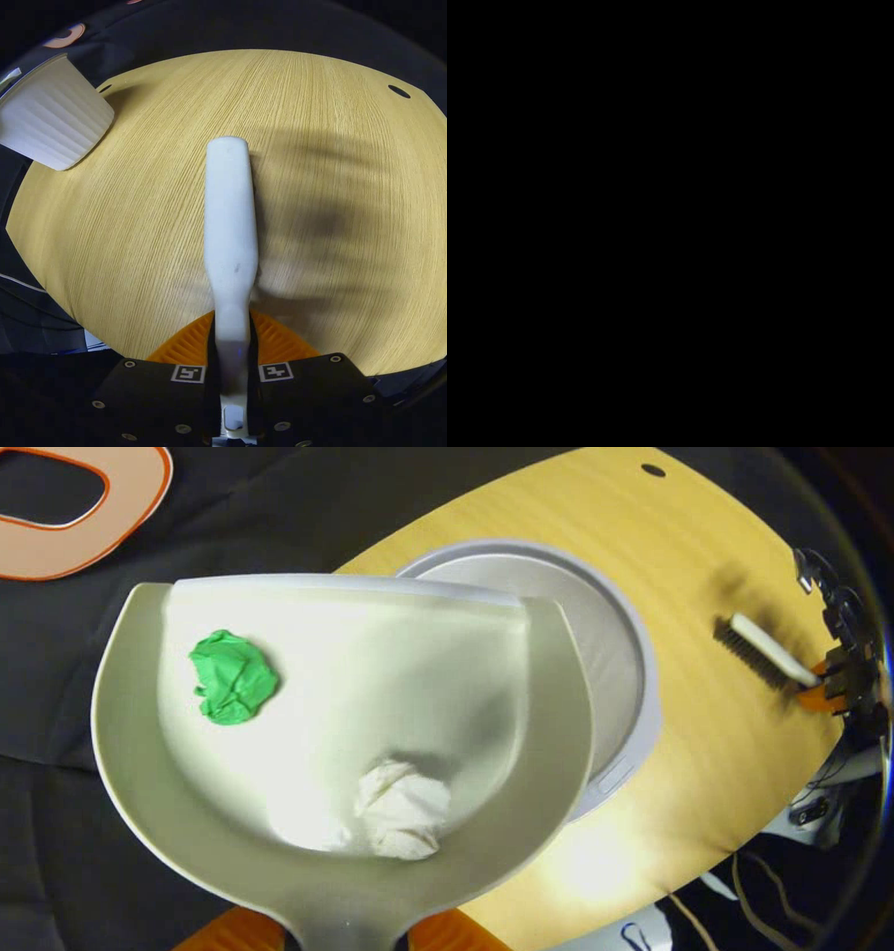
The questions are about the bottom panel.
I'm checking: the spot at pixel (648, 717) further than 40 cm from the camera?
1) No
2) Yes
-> 1
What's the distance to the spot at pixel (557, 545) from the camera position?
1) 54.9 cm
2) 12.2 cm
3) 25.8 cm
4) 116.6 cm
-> 1
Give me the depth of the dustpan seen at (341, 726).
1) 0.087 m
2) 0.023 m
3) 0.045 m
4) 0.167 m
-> 4
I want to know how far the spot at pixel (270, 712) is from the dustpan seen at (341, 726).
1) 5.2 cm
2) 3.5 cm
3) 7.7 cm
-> 2
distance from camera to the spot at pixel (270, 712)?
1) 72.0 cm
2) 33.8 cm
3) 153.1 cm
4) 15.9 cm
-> 4
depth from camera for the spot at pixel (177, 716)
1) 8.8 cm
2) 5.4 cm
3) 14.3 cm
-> 3
